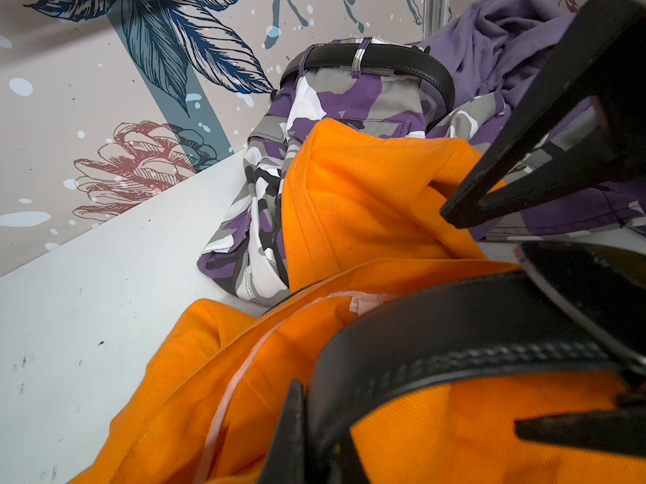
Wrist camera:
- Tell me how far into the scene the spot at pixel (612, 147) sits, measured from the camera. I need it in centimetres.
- 11.0 cm
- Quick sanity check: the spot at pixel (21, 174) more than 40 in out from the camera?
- no
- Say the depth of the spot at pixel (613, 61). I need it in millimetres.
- 83 mm
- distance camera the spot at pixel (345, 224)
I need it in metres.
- 0.244 m
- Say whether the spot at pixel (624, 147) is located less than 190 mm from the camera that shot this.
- yes
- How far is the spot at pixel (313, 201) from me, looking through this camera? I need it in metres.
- 0.250 m
